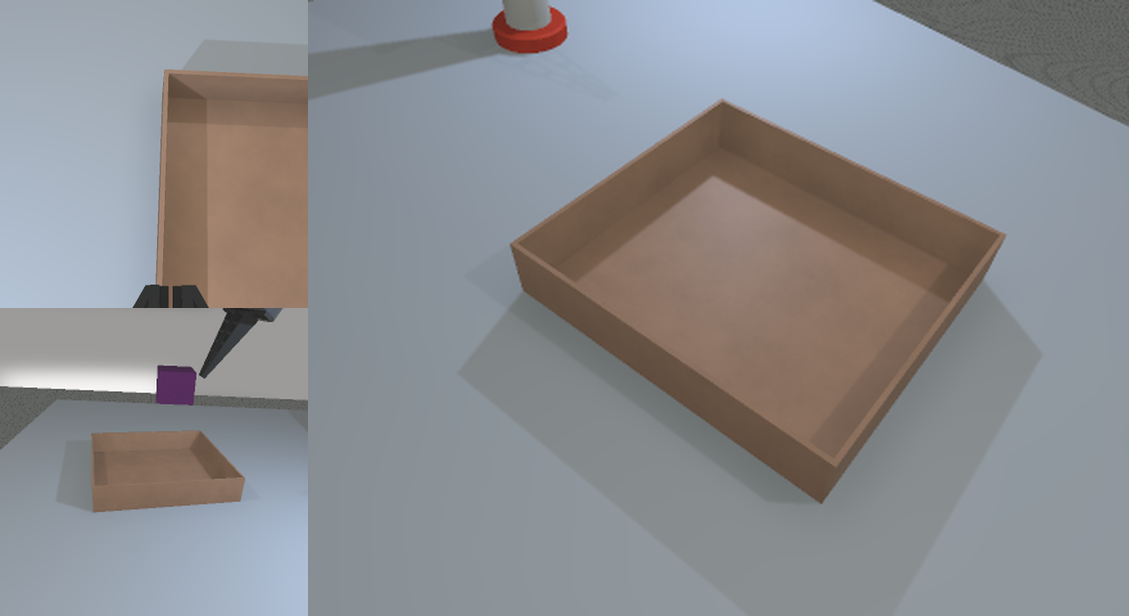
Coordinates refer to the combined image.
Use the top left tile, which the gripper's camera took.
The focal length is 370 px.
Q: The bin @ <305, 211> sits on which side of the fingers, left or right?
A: right
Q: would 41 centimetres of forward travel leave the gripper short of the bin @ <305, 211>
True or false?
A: false
